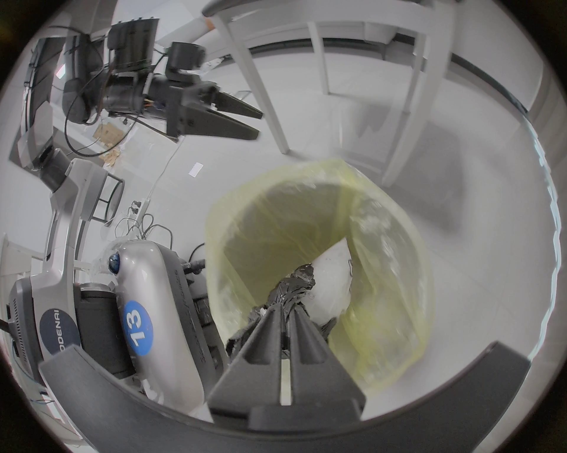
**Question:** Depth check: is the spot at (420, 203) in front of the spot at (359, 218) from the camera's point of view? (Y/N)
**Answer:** N

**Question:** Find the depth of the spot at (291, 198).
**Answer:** roughly 0.177 m

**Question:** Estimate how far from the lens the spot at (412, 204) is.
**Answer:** roughly 0.320 m

